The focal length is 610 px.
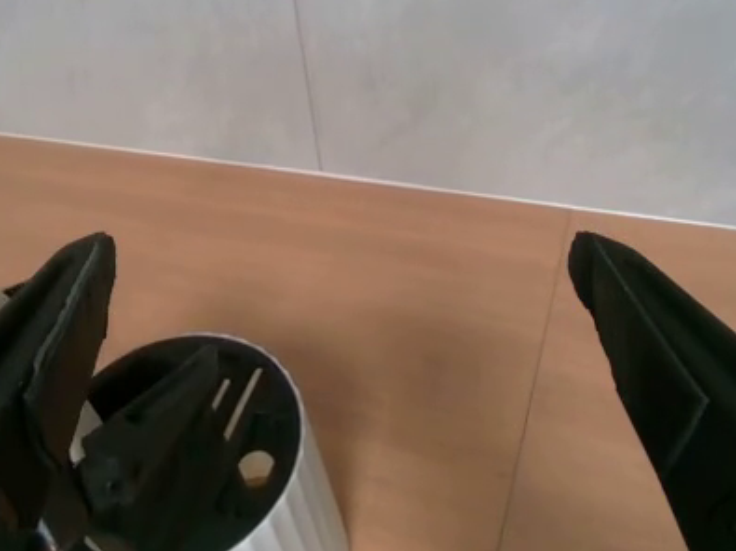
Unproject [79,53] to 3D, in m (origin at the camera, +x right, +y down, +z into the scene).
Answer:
(-0.407, -0.314, 0.800)

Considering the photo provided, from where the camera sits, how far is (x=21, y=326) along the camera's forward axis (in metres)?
0.089

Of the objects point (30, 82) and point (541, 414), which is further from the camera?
point (30, 82)

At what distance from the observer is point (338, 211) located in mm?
752

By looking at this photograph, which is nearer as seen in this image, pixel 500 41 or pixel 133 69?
pixel 500 41

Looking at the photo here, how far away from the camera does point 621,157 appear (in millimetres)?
637

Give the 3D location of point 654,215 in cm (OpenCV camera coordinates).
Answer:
(29.9, -6.4, 66.8)

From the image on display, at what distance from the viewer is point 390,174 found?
755 millimetres

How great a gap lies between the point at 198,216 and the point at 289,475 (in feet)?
1.755

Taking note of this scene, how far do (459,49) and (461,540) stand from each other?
0.450 m

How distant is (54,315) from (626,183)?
2.141 feet

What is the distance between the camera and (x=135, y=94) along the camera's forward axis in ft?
2.678

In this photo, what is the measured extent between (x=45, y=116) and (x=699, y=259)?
3.085 ft

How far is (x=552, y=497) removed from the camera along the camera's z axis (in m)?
0.471

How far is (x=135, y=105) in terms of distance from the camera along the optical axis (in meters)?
0.836

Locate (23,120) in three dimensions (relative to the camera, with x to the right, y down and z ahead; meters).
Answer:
(-0.587, -0.265, 0.960)

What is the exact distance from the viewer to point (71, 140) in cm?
94.5

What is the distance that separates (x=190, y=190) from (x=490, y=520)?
581mm

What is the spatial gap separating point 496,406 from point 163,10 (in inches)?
23.02

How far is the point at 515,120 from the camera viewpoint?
64.7 cm

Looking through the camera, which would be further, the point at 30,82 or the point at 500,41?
the point at 30,82
